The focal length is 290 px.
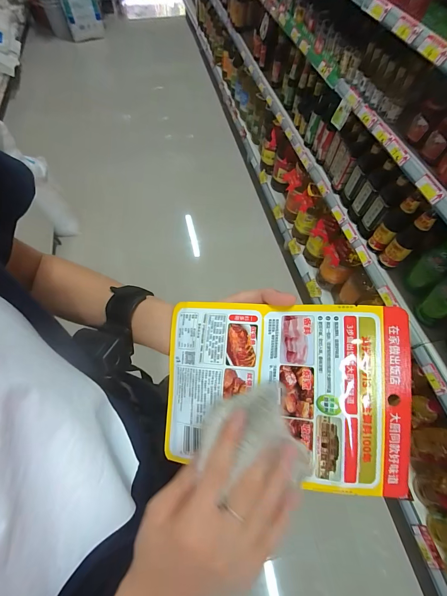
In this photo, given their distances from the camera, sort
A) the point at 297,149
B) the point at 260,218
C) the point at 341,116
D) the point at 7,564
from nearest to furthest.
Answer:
the point at 7,564 < the point at 341,116 < the point at 297,149 < the point at 260,218

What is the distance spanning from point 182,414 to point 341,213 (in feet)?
4.072

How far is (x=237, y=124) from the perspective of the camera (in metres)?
2.525

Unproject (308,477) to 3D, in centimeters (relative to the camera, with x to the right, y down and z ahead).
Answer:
(6.8, 14.2, 23.1)

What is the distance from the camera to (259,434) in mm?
212

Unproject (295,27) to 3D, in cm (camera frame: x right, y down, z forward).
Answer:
(33.1, -125.1, 134.6)

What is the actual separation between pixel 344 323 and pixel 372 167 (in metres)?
1.082

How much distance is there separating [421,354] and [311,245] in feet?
2.549

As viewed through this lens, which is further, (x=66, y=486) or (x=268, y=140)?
(x=268, y=140)

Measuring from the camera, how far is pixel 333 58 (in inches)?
44.67

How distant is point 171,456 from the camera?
269 millimetres

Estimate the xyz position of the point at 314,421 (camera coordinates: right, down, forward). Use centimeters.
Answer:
(7.4, 10.0, 23.7)

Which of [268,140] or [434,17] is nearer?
[434,17]

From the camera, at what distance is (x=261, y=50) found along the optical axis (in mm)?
1918

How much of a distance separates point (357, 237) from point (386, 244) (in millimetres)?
130

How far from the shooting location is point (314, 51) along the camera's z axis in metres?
1.257

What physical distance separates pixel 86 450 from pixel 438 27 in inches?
45.41

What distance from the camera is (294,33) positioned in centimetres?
137.1

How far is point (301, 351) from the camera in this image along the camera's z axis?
0.247m

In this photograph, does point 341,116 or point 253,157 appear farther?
point 253,157

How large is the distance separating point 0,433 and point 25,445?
0.021 metres

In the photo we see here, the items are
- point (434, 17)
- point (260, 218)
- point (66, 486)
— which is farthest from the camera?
point (260, 218)

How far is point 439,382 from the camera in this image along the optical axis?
0.911m
